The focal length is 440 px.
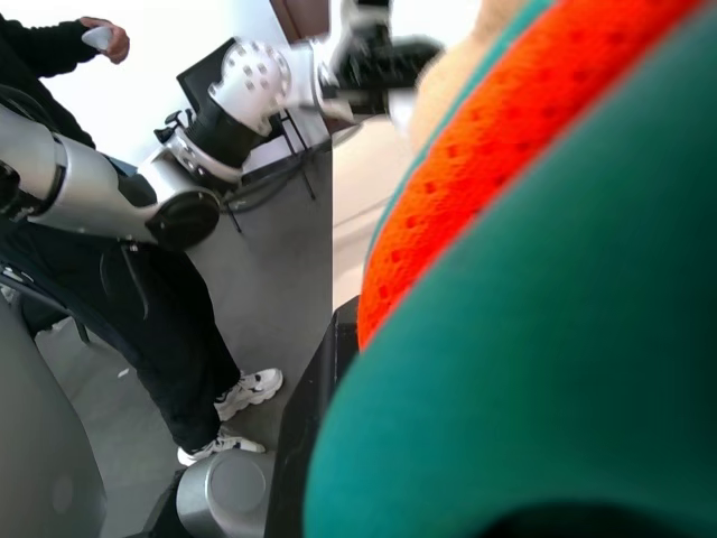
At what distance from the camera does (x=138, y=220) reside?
1.170 ft

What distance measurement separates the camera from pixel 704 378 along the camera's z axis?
0.055 m

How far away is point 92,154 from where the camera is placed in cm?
33.7

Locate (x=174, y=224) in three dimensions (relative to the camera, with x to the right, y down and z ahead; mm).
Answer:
(-149, -37, 368)

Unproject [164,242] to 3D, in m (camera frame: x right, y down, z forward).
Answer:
(-0.162, -0.022, 0.380)

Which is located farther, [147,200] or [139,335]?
[139,335]

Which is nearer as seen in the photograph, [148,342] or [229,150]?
[229,150]

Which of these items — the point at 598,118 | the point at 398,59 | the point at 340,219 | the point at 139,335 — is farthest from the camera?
the point at 139,335

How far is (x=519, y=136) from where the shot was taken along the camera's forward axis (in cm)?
6.1

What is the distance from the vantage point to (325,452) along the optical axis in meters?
0.064

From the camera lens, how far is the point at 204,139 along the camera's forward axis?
1.179 feet

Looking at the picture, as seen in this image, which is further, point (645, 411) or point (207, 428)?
point (207, 428)

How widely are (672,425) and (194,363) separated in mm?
1042

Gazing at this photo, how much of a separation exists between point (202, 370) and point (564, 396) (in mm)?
1060

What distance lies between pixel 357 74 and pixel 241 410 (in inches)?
45.68

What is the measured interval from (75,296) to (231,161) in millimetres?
647

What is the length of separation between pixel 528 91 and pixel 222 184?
1.145 ft

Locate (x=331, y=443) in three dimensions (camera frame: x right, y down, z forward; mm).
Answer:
(-3, 25, 64)

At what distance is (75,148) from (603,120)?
37.0 centimetres

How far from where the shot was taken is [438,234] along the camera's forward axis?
0.210ft

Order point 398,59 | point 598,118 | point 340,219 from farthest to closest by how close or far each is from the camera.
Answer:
1. point 340,219
2. point 398,59
3. point 598,118

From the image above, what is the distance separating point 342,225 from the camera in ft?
1.592

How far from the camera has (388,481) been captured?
0.060 m
